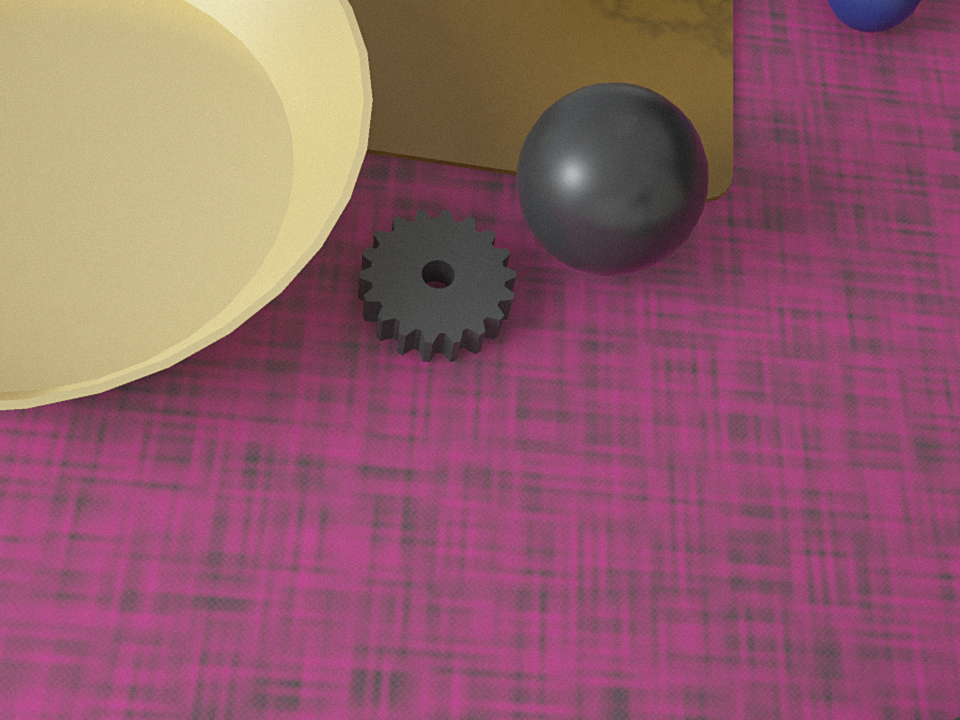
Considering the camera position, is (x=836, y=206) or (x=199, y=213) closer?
(x=199, y=213)

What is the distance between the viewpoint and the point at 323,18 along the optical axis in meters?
0.455

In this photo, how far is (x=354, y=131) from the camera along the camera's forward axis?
16.77 inches

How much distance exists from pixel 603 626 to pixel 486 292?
0.394 feet

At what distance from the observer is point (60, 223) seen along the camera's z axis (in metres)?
0.440

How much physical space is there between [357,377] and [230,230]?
7.1cm

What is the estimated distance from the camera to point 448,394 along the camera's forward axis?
1.421 ft

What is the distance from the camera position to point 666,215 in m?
0.414

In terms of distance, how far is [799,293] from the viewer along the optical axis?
1.540 ft

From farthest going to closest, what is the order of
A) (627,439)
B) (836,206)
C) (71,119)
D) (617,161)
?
(836,206), (71,119), (627,439), (617,161)

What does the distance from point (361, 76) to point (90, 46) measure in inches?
4.64

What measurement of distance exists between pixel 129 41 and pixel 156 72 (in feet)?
0.060

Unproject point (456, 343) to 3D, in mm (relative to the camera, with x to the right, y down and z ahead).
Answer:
(-8, -6, 428)

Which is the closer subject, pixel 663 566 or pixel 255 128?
pixel 663 566

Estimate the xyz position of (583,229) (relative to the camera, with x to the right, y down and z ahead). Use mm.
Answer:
(34, -43, 415)

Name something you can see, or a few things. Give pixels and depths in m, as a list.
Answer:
- ball (612, 178): 0.406 m

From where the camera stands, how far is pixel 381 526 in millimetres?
408

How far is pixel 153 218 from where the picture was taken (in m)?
0.445
